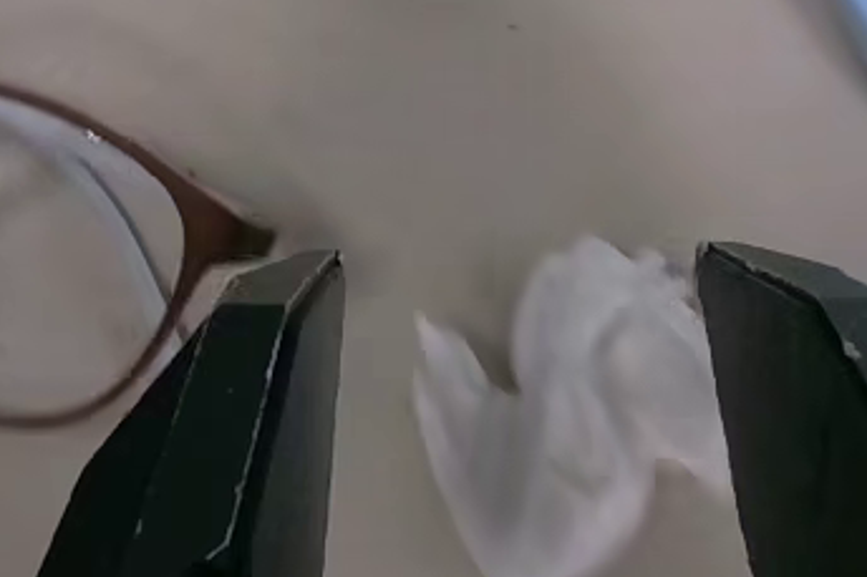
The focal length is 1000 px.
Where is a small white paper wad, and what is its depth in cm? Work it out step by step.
Location: (578, 417)
Edges: (522, 297), (634, 537)
Size in pixels = √((634 − 522)² + (537 − 297)²) = 265 px
Physical size ≈ 3.8 cm
Distance = focal length × physical size / size in pixels = 1000 × 3.8 / 265 = 14.3 cm
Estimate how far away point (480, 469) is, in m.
0.143
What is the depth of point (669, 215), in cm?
15.9
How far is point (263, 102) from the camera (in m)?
0.165
